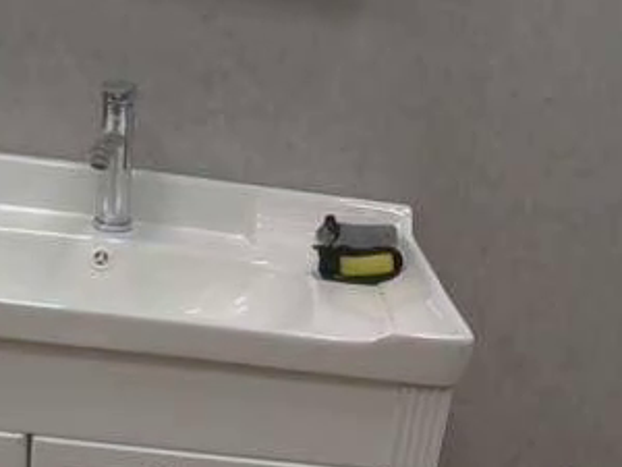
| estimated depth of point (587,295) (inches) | 41 |
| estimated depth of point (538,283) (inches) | 41 |
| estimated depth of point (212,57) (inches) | 39 |
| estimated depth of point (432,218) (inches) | 40 |
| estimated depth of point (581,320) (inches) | 41 |
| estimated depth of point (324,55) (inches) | 39 |
